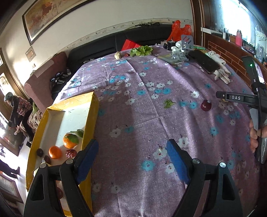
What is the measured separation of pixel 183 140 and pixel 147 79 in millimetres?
228

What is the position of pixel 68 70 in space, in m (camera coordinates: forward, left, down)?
(1.288, 1.026, -0.657)

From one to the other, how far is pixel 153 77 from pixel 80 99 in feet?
0.823

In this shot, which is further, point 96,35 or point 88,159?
point 96,35

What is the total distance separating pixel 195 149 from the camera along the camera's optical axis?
15.9 cm

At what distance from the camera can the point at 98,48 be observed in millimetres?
1220

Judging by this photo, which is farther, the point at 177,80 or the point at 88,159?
the point at 177,80

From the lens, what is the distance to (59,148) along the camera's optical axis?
21.5 centimetres

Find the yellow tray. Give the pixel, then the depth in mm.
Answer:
[89,116], 220 mm

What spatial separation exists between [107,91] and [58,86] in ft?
3.948

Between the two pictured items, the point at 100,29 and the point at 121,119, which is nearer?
the point at 121,119

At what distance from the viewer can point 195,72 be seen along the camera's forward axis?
30.7cm

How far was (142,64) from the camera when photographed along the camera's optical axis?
1.355 feet

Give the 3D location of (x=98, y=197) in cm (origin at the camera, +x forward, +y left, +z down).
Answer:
(13.2, 6.3, 15.8)

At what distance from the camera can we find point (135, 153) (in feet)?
0.606

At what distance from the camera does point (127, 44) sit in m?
0.928

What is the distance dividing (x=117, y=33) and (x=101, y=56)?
0.428m

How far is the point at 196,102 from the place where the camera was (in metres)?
0.227
